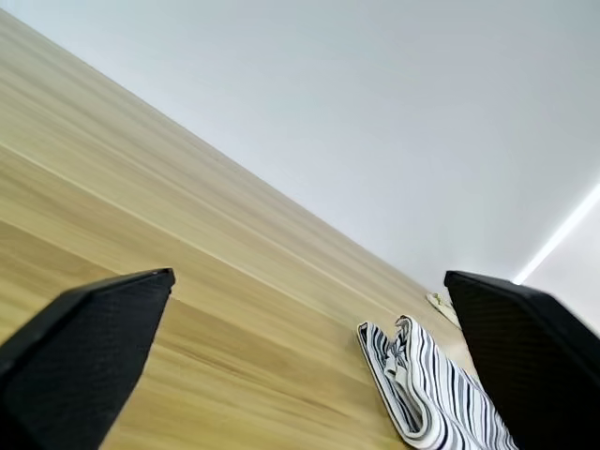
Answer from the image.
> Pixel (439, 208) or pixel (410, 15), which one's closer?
pixel (410, 15)
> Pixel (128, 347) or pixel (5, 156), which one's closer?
pixel (128, 347)
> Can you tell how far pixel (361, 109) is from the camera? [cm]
58.3cm
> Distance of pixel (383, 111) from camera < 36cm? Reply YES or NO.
NO
